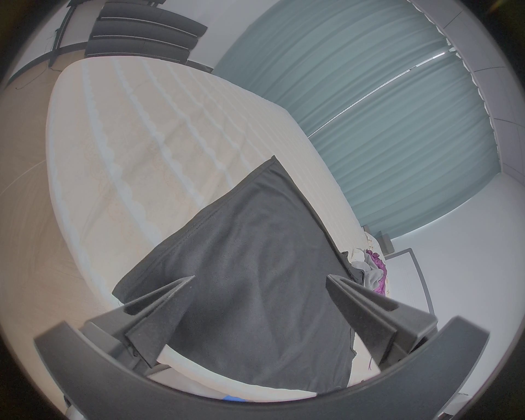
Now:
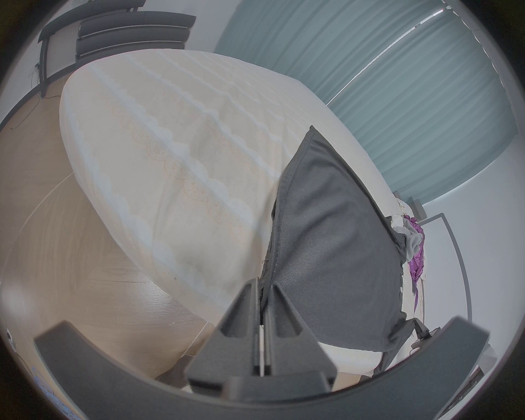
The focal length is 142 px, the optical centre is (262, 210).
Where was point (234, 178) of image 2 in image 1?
[155, 203]
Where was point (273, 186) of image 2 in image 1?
[195, 214]
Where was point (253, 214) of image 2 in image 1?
[163, 239]
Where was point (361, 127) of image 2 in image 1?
[339, 160]
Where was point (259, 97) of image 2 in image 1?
[223, 122]
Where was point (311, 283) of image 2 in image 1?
[211, 315]
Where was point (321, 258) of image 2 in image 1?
[231, 293]
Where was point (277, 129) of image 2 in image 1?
[226, 156]
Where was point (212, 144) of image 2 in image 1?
[146, 168]
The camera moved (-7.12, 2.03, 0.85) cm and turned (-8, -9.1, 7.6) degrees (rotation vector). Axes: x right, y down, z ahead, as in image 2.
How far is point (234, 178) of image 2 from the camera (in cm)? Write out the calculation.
Same point in image 1: (155, 203)
Lens distortion: too large to triangulate
Depth: about 14.7 cm
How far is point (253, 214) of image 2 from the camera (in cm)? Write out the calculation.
Same point in image 1: (163, 239)
Lens distortion: too large to triangulate
Depth: about 14.3 cm
